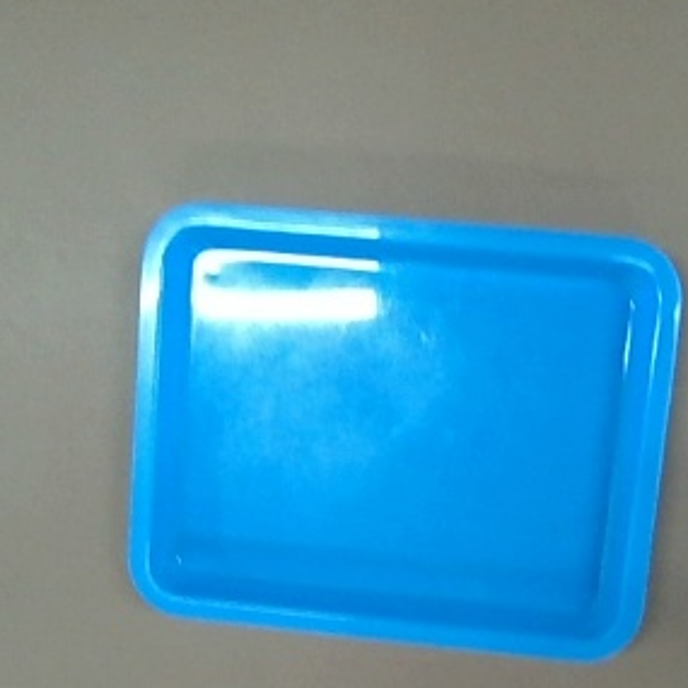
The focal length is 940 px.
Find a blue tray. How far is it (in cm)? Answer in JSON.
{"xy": [401, 416], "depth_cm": 61.3}
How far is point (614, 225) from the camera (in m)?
0.589
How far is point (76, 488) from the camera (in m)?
0.633
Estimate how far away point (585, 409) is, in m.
0.604
